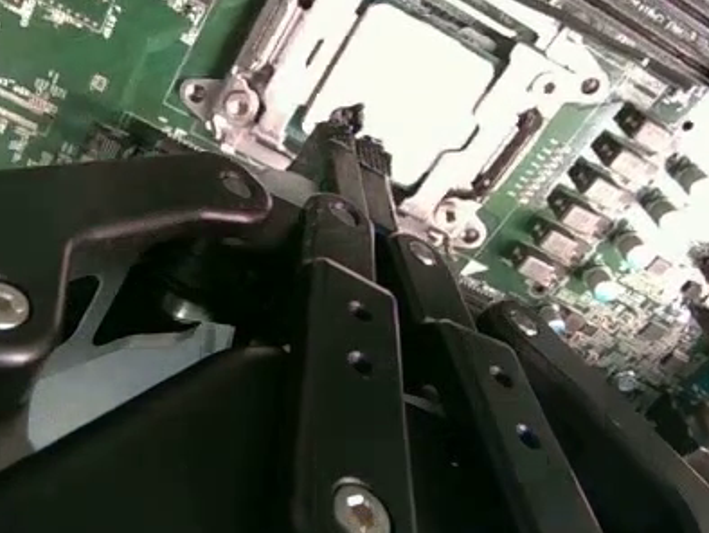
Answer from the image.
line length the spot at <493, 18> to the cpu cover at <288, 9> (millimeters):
54
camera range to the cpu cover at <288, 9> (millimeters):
178
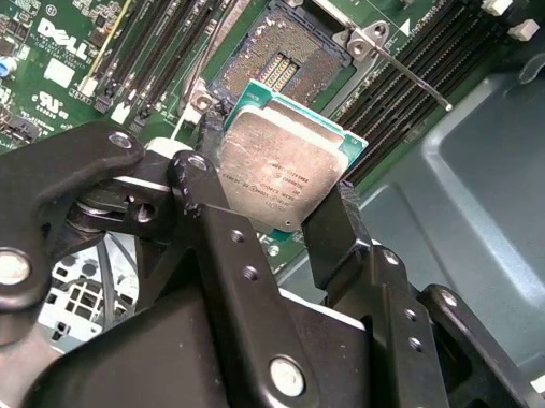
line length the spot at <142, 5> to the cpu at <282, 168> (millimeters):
121
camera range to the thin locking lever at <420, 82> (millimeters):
230
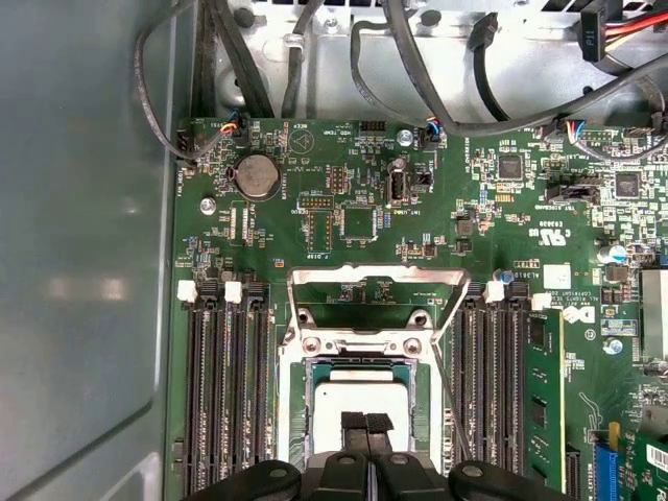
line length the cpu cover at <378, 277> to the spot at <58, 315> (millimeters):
126
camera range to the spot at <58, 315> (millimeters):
119
